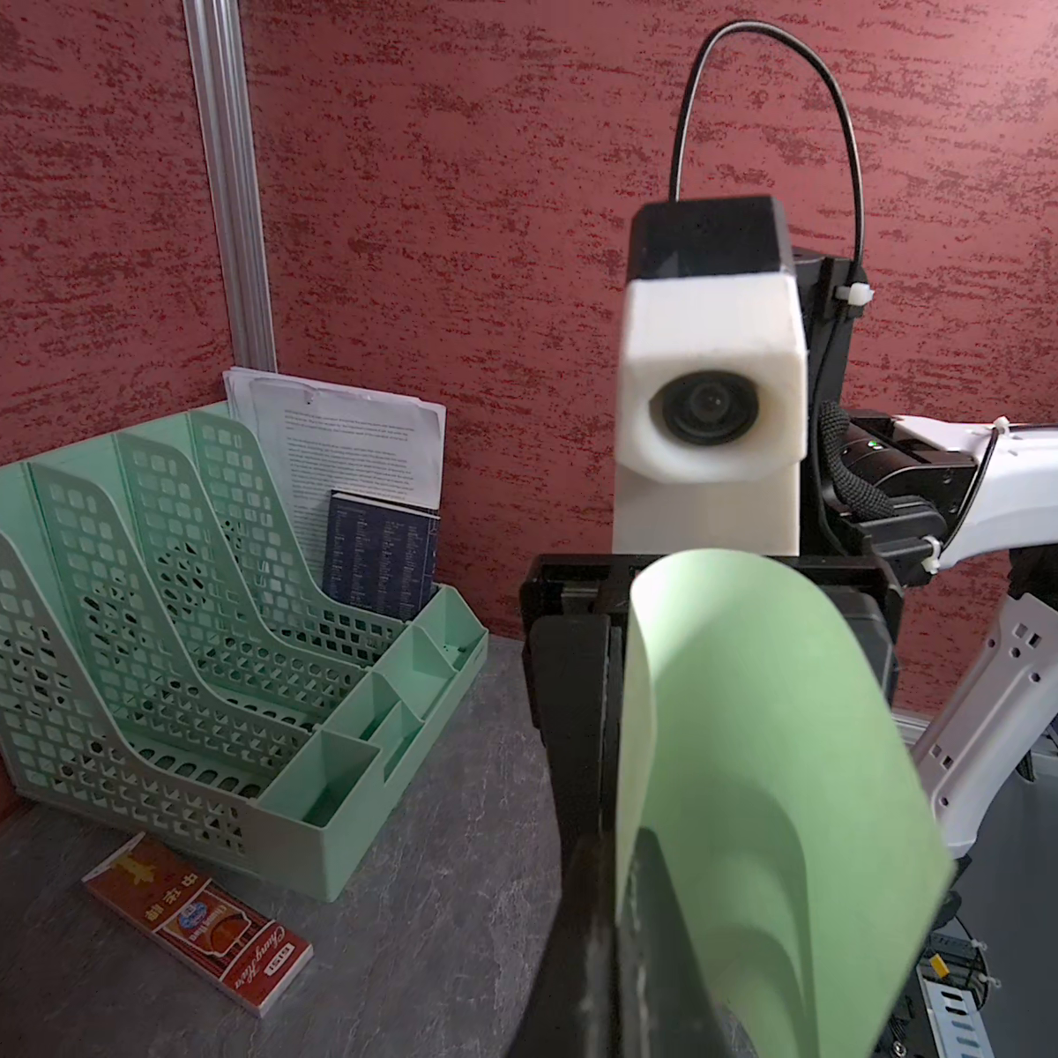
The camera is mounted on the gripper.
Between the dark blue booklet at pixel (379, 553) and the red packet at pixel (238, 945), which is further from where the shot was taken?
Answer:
the dark blue booklet
